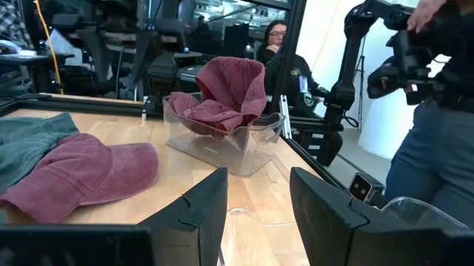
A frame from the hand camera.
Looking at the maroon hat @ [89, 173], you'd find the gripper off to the right in this shot.
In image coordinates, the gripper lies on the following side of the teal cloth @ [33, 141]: right.
